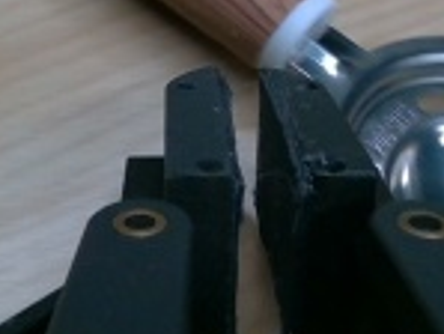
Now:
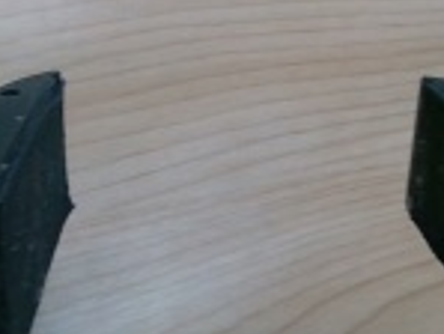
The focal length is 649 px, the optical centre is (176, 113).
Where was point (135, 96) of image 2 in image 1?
[79, 40]
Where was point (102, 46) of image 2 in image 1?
out of view
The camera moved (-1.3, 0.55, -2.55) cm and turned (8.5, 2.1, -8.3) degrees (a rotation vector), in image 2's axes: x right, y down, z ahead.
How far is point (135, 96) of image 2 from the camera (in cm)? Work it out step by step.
Same point in image 1: (79, 40)
Lens distortion: small
With the camera's turn undone = (79, 40) rotated by (-8.5, -2.1, 8.3) degrees = (60, 121)
Parallax in x = 60 - 135 = -75 px
Pixels from centre = 60 - 176 = -116 px
Depth = (focal length * move right - pixels from centre * move ahead) / parallax = (649 * (-1.3) - (-116) * (-2.55)) / (-75) = (-843.7 - 295.8) / (-75) = -1139.5 / (-75) = 15.2 cm
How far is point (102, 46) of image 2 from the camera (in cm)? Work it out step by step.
Same point in image 1: out of view, so can't triangulate
Depth ~ 15.7 cm
